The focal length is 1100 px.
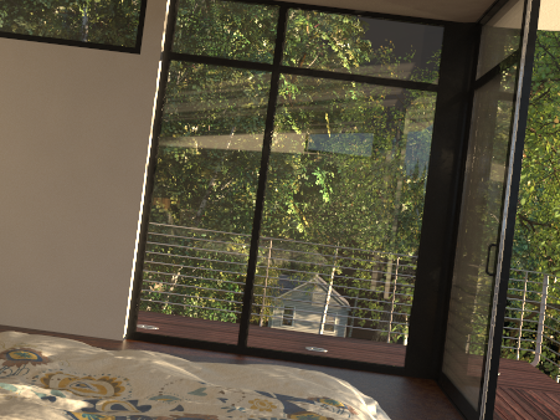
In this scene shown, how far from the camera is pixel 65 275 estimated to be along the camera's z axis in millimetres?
7601

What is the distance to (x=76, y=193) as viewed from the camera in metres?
7.60

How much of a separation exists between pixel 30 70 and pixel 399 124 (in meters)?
2.60

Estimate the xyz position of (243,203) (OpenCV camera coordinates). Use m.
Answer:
(-0.25, -0.05, 7.68)

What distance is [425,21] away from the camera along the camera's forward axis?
7648mm

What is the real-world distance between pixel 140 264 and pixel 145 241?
159 millimetres

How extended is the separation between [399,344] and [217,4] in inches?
106

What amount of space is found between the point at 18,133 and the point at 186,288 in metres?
1.60

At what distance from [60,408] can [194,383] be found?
421 millimetres

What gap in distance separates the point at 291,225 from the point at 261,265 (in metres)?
0.35

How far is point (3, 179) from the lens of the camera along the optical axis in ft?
25.0

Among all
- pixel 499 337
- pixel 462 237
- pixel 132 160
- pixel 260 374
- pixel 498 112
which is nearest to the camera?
pixel 260 374

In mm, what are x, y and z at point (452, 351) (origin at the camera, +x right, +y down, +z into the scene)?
(1086, 885, 6994)

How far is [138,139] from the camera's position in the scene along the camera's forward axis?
7589 mm

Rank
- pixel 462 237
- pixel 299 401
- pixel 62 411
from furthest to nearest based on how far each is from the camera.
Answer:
pixel 462 237, pixel 299 401, pixel 62 411

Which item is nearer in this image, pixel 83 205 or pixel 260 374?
pixel 260 374

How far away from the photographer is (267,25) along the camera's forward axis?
768 centimetres

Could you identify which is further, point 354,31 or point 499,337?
point 354,31

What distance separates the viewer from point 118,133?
7.59 metres

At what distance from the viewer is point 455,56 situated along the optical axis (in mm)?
7641

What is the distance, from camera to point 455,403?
260 inches

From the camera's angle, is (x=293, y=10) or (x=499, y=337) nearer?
(x=499, y=337)

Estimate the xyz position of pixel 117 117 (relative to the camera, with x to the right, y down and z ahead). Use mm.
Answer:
(-1131, -644, 7592)
